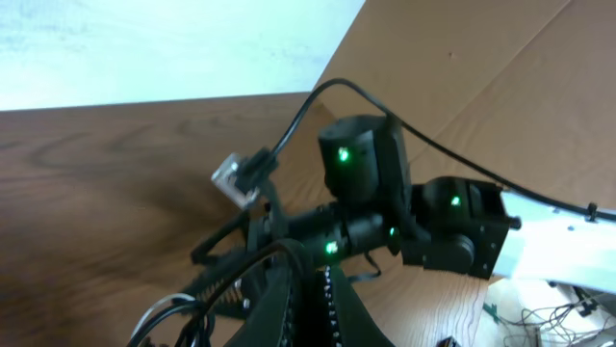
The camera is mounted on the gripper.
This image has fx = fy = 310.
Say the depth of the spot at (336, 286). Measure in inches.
3.0 inches
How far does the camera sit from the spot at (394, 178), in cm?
24.5 centimeters
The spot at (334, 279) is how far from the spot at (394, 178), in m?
0.175 meters
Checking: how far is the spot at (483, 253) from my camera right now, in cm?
23.4 centimeters
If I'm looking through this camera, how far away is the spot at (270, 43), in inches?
30.1 inches
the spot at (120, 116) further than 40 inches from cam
no
